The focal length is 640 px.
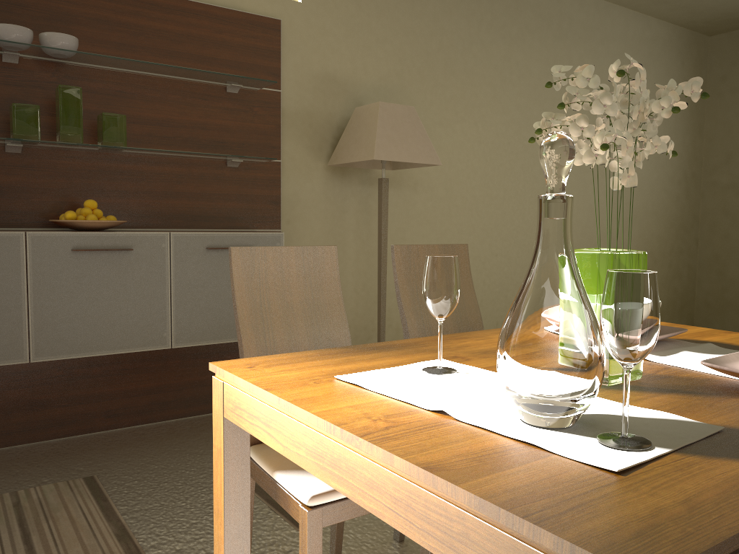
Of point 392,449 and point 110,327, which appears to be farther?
point 110,327

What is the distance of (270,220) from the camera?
12.3ft

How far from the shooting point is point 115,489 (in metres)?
2.60

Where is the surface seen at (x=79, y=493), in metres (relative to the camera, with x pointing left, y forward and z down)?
(1.16, 2.55, 0.86)

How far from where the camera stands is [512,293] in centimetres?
503

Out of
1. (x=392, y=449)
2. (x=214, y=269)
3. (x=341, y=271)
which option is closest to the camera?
(x=392, y=449)

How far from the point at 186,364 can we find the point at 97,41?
1716mm

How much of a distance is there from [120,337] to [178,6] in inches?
69.0

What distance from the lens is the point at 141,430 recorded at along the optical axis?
333cm

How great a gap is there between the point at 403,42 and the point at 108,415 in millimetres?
2924

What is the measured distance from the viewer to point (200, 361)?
357 cm

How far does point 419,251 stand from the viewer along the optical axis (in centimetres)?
221

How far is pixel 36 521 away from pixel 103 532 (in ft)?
0.92

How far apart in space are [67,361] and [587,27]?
4.67 meters

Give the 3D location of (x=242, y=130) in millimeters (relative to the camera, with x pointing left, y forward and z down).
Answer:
(715, 3612, -825)

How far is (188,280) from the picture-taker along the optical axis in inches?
124

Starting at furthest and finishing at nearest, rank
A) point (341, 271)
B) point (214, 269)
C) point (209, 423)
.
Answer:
point (341, 271) → point (209, 423) → point (214, 269)

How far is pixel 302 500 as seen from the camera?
146 centimetres

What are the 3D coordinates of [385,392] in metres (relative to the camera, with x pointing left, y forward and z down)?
(-0.03, 1.12, 0.20)

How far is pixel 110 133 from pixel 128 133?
240 millimetres

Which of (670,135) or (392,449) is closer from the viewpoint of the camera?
(392,449)

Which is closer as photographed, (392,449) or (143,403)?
(392,449)

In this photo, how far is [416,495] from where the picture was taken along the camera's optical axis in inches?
31.4
